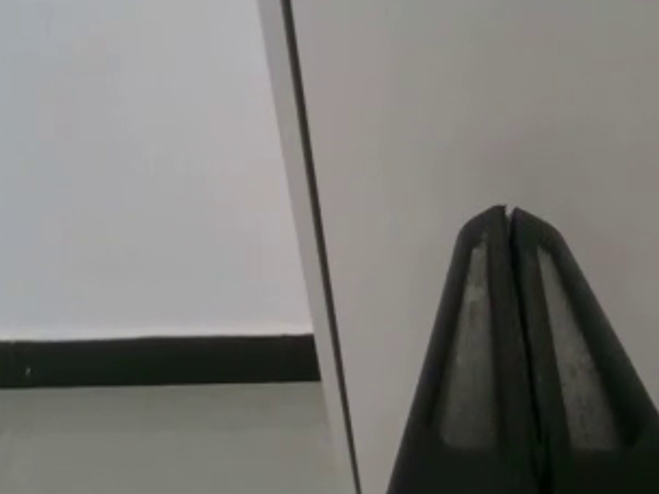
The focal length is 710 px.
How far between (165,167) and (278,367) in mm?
291

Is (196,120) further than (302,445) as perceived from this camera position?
No

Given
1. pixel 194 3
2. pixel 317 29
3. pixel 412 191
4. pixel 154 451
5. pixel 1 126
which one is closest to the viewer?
pixel 317 29

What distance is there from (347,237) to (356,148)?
54 mm

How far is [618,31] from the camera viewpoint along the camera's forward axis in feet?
0.986

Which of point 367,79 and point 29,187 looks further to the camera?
point 29,187

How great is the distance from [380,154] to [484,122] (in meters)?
0.053

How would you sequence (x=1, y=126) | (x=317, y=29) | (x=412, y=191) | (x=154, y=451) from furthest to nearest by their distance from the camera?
(x=154, y=451)
(x=1, y=126)
(x=412, y=191)
(x=317, y=29)

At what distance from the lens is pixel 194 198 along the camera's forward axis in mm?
771

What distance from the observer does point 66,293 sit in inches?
34.44

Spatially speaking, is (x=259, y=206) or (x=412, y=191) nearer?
(x=412, y=191)

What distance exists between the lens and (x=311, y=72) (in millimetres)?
324

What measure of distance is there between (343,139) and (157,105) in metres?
0.408

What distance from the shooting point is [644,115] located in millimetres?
325

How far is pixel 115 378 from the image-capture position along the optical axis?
93.8 cm

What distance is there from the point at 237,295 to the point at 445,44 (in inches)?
22.87

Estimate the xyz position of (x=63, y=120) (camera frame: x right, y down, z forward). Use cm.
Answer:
(-24.8, -12.1, 73.2)

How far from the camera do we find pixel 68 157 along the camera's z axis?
29.88 inches

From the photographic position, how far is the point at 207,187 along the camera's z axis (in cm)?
76.2

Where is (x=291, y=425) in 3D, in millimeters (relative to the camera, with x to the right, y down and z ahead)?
(-43, 215, 873)

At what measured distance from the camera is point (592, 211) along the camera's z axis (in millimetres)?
360

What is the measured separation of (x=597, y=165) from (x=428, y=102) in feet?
0.304

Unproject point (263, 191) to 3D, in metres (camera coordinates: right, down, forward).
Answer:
(-0.065, -0.057, 0.758)
